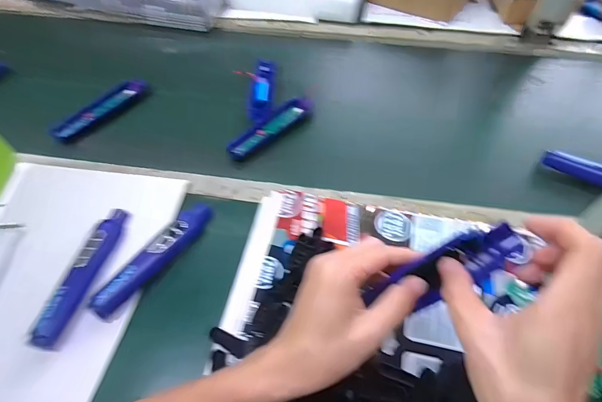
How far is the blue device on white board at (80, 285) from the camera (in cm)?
41.0
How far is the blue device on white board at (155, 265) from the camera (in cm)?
42.6
